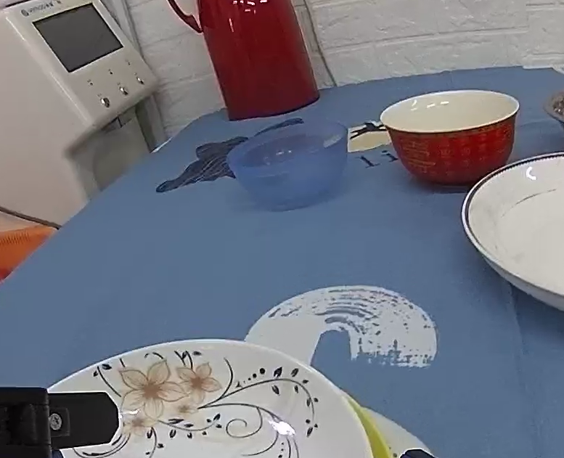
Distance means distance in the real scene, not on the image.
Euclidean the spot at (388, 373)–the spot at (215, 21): 62.2 centimeters
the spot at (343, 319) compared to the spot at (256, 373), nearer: the spot at (256, 373)
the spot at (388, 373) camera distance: 24.2 centimeters
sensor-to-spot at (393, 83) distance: 76.3 centimeters
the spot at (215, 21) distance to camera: 72.7 centimeters
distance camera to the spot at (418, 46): 77.7 centimeters
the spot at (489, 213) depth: 31.0 centimeters
